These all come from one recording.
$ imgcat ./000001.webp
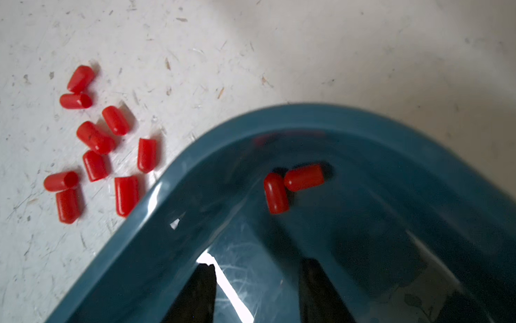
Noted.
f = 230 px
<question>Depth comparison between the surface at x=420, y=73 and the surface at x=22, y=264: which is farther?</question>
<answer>The surface at x=22, y=264 is further away.</answer>
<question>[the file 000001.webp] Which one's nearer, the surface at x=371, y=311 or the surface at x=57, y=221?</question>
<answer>Pretty sure it's the surface at x=371, y=311.</answer>
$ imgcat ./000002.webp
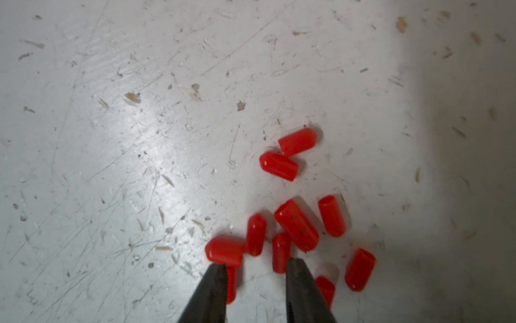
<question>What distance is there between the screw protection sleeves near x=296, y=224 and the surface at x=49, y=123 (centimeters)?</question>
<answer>Somewhere around 13.4 cm.</answer>
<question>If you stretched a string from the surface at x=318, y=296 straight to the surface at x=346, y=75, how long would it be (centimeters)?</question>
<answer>Close to 8.6 cm.</answer>
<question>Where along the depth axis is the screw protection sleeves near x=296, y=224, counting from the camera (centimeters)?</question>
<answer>The depth is 11.4 cm.</answer>
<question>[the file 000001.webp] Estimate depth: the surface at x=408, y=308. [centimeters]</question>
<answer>The camera is 11.4 cm from the surface at x=408, y=308.</answer>
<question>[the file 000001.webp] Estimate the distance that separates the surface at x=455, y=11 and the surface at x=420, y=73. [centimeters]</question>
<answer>The distance is about 3.0 cm.</answer>
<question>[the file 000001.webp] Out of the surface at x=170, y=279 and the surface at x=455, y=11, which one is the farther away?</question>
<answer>The surface at x=170, y=279 sits farther back.</answer>
